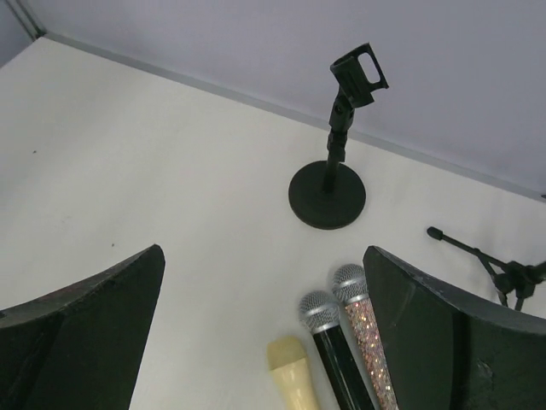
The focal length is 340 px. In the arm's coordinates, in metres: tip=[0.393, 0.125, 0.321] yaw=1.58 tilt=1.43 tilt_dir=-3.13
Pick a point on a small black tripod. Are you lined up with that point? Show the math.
Small black tripod: at (503, 266)
Where the gripper would land if lowered vertically: (271, 350)
Gap right in the picture ≈ 0.279 m
Gap up in the picture ≈ 0.086 m
Picture right, in the arm's axes = (cos(yaw), sin(yaw)) = (cos(1.58), sin(1.58)) = (-0.009, 1.000)
Picture up, in the arm's axes = (-sin(yaw), cos(yaw)) = (-1.000, -0.009)
Move = gap right × picture right + gap up × picture up = 0.279 × (-0.009, 1.000) + 0.086 × (-1.000, -0.009) = (-0.089, 0.278) m
Goal = tip + move = (0.393, 0.125) + (-0.089, 0.278) = (0.304, 0.403) m
Distance to move = √((-0.089)² + 0.278²) = 0.292 m
Lined up (within 0.02 m)? 0.292 ≥ 0.02, so no
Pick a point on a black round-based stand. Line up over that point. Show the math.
Black round-based stand: at (327, 195)
Where the gripper would land if lowered vertically: (271, 350)
Gap right in the picture ≈ 0.082 m
Gap up in the picture ≈ 0.214 m
Picture right, in the arm's axes = (cos(yaw), sin(yaw)) = (cos(1.58), sin(1.58)) = (-0.009, 1.000)
Picture up, in the arm's axes = (-sin(yaw), cos(yaw)) = (-1.000, -0.009)
Move = gap right × picture right + gap up × picture up = 0.082 × (-0.009, 1.000) + 0.214 × (-1.000, -0.009) = (-0.215, 0.080) m
Goal = tip + move = (0.393, 0.125) + (-0.215, 0.080) = (0.178, 0.205) m
Distance to move = √((-0.215)² + 0.080²) = 0.229 m
Lined up to begin with (within 0.02 m)? 0.229 ≥ 0.02, so no
